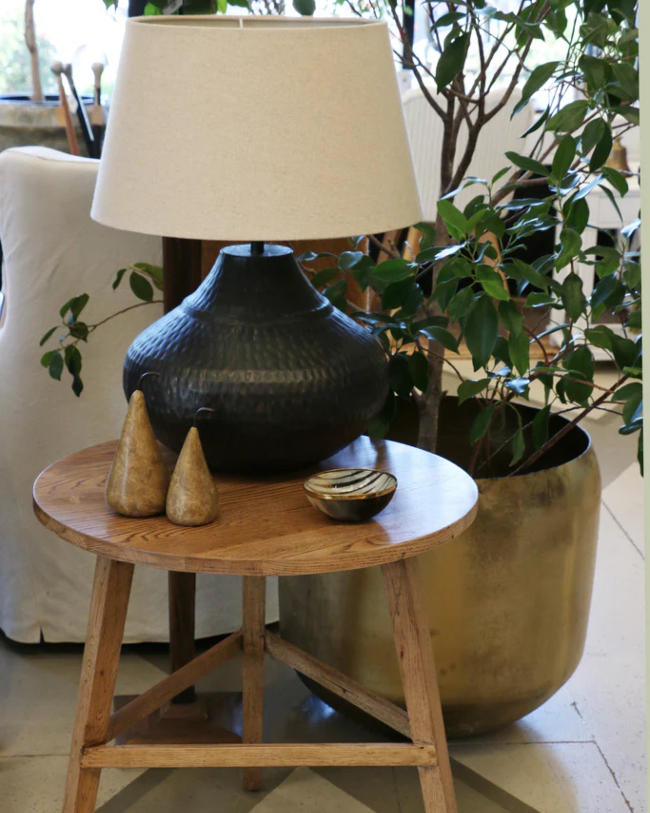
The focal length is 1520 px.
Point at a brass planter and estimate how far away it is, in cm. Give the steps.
Position in the image: (477, 594)
Opposite edges: (352, 677), (599, 509)
Size in the image = √((599 − 352)² + (677 − 509)²) = 299 px
True size ≈ 48.2 cm
Distance = focal length × true size ÷ size in the image = 1520 × 48.2 ÷ 299 = 245.0 cm
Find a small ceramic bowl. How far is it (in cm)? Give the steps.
Position in the image: (350, 493)
Opposite edges: (306, 494), (394, 491)
Size in the image = √((394 − 306)² + (494 − 491)²) = 88 px
True size ≈ 11.6 cm
Distance = focal length × true size ÷ size in the image = 1520 × 11.6 ÷ 88 = 200.4 cm
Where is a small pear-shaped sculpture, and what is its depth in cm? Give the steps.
Position in the image: (136, 466)
Opposite edges: (136, 515), (138, 389)
Size in the image = √((138 − 136)² + (515 − 389)²) = 126 px
True size ≈ 16.7 cm
Distance = focal length × true size ÷ size in the image = 1520 × 16.7 ÷ 126 = 201.5 cm
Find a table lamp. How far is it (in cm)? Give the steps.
Position in the image: (258, 188)
Opposite edges: (251, 16), (264, 468)
Size in the image = √((264 − 251)² + (468 − 16)²) = 452 px
True size ≈ 58.6 cm
Distance = focal length × true size ÷ size in the image = 1520 × 58.6 ÷ 452 = 197.1 cm
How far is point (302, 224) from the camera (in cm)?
192.6
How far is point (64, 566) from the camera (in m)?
2.834
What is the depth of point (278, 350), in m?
2.079
